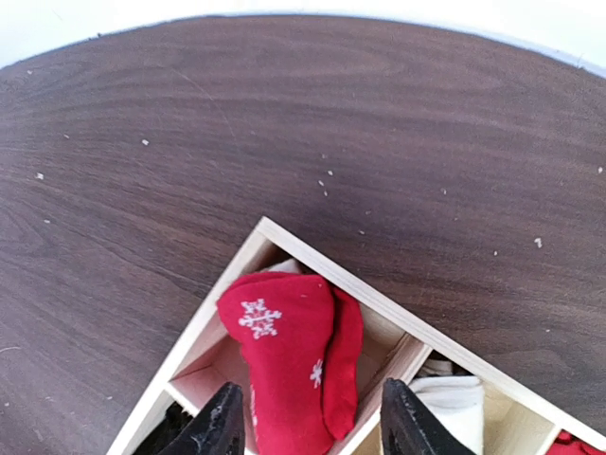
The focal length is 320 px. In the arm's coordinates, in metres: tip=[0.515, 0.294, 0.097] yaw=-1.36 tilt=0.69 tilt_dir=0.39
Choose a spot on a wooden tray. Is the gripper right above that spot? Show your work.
Wooden tray: pixel (523, 426)
Where the gripper would land: (322, 380)
Gap right in the picture: about 0.095 m
Gap up in the picture: about -0.037 m
Picture right, in the arm's axes = (cos(yaw), sin(yaw)) = (cos(-1.36), sin(-1.36)) = (0.209, -0.978)
Picture up, in the arm's axes = (-sin(yaw), cos(yaw)) = (0.978, 0.209)
Move = gap right * picture right + gap up * picture up = 0.095 * (0.209, -0.978) + (-0.037) * (0.978, 0.209) = (-0.016, -0.101) m
New position = tip + move = (0.515, 0.294) + (-0.016, -0.101) = (0.499, 0.193) m
Distance to move = sqrt((-0.016)^2 + (-0.101)^2) = 0.102 m
Lined up (within 0.02 m)? 0.102 >= 0.02, so no
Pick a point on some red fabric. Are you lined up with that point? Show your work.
Red fabric: pixel (297, 327)
Where the gripper would land: (322, 380)
Gap right in the picture: about -0.010 m
Gap up in the picture: about 0.022 m
Picture right, in the arm's axes = (cos(yaw), sin(yaw)) = (cos(-1.36), sin(-1.36)) = (0.209, -0.978)
Picture up, in the arm's axes = (-sin(yaw), cos(yaw)) = (0.978, 0.209)
Move = gap right * picture right + gap up * picture up = -0.010 * (0.209, -0.978) + 0.022 * (0.978, 0.209) = (0.019, 0.014) m
New position = tip + move = (0.515, 0.294) + (0.019, 0.014) = (0.534, 0.308) m
Distance to move = sqrt(0.019^2 + 0.014^2) = 0.024 m
Lined up (within 0.02 m)? 0.024 >= 0.02, so no
